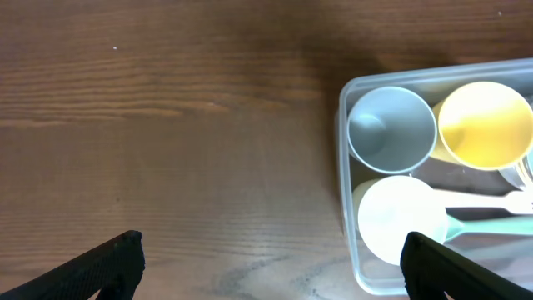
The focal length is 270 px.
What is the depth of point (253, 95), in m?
0.334
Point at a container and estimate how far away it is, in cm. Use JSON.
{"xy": [502, 252], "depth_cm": 31.1}
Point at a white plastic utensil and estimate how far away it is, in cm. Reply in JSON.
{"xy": [515, 202], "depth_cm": 30.2}
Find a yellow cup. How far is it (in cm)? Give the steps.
Pixel: (484, 115)
Edges: (481, 169), (484, 81)
Span in pixels = sqrt((484 - 481)**2 + (169 - 81)**2) = 88 px
Actual span ~ 7.4 cm
Depth = focal length * actual span / span in pixels = 270 * 7.4 / 88 = 22.7 cm
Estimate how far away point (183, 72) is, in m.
0.340
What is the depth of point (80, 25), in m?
0.351
